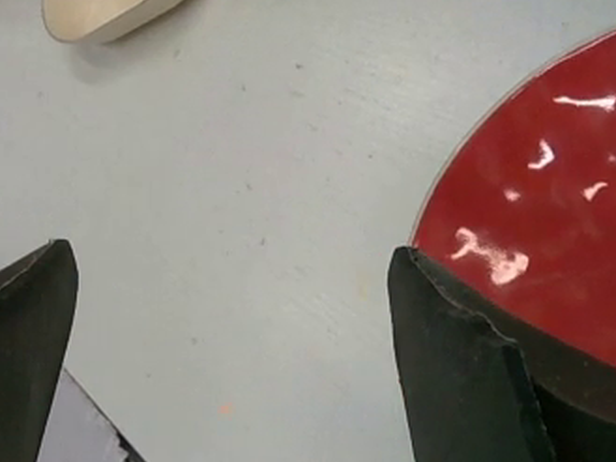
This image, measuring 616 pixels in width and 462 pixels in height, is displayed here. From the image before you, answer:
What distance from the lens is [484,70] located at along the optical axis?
32.0 cm

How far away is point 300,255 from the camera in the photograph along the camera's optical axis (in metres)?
0.360

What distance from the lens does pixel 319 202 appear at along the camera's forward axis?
358mm

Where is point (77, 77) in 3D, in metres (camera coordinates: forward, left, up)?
(0.501, 0.162, 0.108)

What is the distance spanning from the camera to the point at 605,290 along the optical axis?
265 millimetres

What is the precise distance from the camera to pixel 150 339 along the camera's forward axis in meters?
0.409

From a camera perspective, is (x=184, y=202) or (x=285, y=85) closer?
(x=285, y=85)

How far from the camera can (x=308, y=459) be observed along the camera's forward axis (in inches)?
13.25

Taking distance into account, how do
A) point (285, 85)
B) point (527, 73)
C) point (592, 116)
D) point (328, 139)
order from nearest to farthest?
point (592, 116) < point (527, 73) < point (328, 139) < point (285, 85)

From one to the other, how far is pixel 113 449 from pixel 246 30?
0.247 m

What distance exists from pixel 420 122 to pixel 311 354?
0.118 metres

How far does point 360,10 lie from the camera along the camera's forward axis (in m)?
0.365

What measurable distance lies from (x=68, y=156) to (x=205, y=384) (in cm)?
20.2

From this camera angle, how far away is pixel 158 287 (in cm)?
41.4

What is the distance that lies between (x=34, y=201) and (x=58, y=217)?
0.034 metres

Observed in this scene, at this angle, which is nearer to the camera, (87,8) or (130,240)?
(130,240)

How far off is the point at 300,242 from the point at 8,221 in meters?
0.263

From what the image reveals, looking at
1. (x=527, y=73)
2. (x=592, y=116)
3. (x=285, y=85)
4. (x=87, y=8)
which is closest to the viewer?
(x=592, y=116)

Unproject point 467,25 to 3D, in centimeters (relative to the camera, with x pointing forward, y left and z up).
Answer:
(32.9, -7.1, 9.3)

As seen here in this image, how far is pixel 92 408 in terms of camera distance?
0.426 meters

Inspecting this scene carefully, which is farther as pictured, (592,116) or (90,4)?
(90,4)

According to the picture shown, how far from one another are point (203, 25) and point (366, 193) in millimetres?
166

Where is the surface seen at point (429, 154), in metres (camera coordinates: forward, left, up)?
(0.328, -0.054, 0.034)
